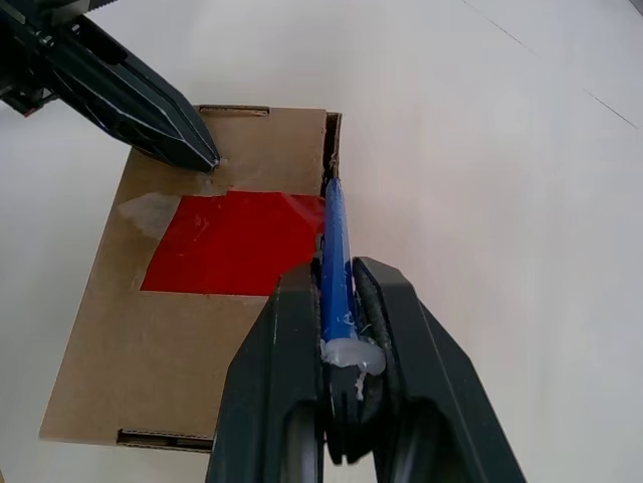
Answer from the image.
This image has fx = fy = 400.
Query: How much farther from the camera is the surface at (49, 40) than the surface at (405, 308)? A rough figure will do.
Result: approx. 62 mm
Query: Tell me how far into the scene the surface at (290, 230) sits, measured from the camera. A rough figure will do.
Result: approx. 142 mm
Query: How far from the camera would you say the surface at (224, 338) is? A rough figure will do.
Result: approx. 121 mm
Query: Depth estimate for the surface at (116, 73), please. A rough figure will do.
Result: approx. 138 mm
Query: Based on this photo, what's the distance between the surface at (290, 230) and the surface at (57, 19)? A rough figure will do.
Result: approx. 104 mm
